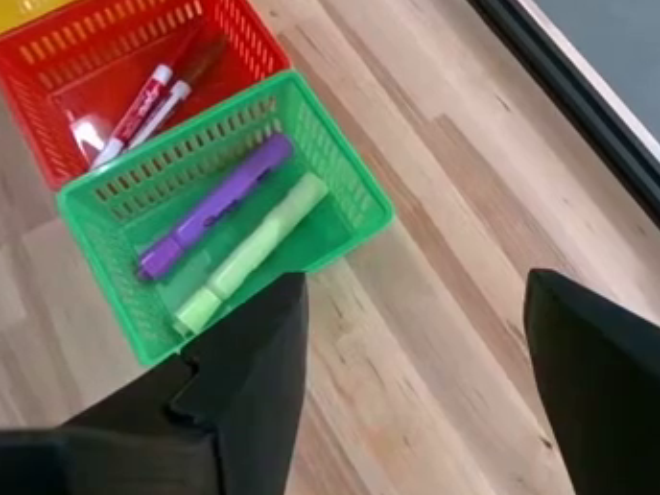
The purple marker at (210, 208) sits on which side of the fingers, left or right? left
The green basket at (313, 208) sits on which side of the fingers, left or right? left
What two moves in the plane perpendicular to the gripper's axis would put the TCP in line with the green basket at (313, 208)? left 1.7 inches, then down 3.7 inches
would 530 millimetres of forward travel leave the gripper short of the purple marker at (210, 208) nope
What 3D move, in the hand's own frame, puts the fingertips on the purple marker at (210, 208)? left 4.1 inches, then down 3.4 inches, then forward 9.8 inches
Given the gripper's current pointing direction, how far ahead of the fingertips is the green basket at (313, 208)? 10.5 inches
